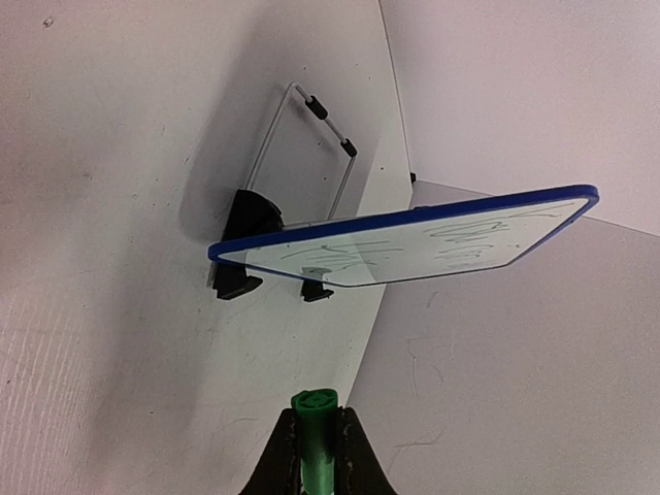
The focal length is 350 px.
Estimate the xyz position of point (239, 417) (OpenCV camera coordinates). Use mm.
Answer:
(-79, 170, 304)

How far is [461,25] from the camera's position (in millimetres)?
449

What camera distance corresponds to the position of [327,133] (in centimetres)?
35.1

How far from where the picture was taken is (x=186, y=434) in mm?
231

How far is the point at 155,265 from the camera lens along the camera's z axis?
0.598 ft

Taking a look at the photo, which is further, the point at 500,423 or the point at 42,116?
the point at 500,423

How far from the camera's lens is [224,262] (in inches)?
8.36

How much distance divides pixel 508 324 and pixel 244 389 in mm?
658

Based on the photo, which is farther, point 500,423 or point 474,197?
point 474,197

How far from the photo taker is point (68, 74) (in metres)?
0.109

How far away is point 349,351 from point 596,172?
2.160 feet

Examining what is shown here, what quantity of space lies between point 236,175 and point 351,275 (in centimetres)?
14.4

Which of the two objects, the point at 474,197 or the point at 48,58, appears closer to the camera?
the point at 48,58

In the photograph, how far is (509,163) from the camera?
71.2 cm

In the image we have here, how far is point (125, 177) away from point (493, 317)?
0.792 metres

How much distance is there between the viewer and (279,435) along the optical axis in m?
0.076

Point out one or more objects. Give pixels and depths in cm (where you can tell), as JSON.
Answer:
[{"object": "whiteboard", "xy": [411, 242]}, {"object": "tabletop", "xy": [104, 361], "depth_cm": 15.6}]

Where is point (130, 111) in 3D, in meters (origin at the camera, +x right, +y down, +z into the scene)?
(-0.092, -0.062, 0.145)
